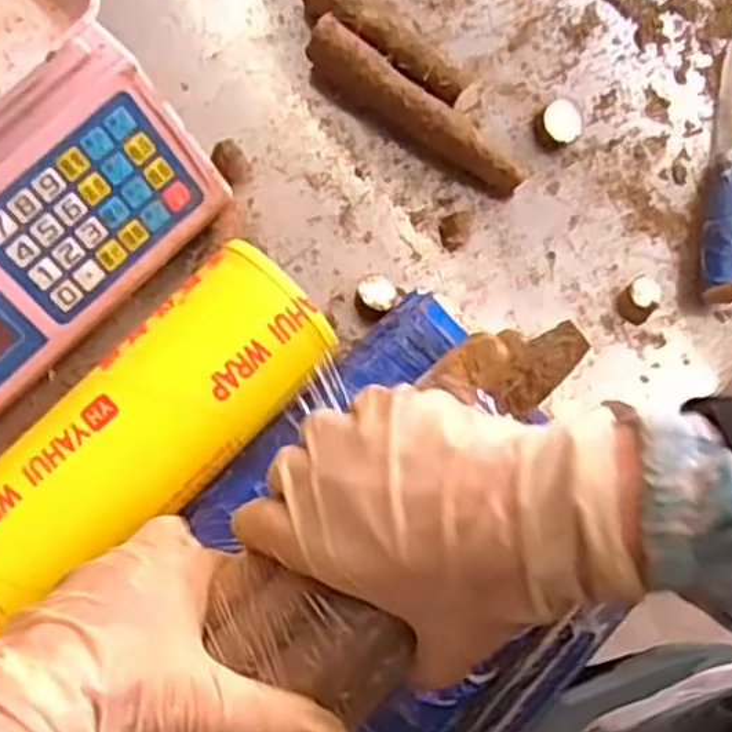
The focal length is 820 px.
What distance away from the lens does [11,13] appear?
0.411 m

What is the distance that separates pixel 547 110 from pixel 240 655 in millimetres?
382

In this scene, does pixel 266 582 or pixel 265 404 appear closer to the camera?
pixel 266 582

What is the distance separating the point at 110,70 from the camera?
0.441m

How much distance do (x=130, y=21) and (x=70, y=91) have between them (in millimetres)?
138

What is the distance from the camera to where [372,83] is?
1.698 feet

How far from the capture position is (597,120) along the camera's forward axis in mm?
545

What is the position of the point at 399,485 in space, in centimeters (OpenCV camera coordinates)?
(1.2, 4.4, 30.0)

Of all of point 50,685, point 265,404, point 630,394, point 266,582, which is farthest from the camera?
point 630,394

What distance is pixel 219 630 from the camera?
0.332m

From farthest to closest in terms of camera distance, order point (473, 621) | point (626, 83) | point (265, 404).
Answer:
point (626, 83)
point (265, 404)
point (473, 621)

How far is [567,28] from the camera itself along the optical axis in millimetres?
564

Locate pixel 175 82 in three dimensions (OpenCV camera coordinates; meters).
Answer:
(-0.125, -0.186, 0.538)

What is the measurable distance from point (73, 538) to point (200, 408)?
0.086 meters

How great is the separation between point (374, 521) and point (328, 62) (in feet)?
1.101

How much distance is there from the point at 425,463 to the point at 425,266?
0.234 metres

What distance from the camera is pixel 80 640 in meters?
0.289

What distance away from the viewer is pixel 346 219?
1.703 ft

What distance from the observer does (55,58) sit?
0.398 meters

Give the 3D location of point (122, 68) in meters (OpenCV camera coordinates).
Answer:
(-0.132, -0.161, 0.443)

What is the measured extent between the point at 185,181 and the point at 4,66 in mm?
112

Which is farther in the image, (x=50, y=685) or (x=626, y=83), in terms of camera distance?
(x=626, y=83)

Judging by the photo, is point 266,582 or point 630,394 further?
point 630,394
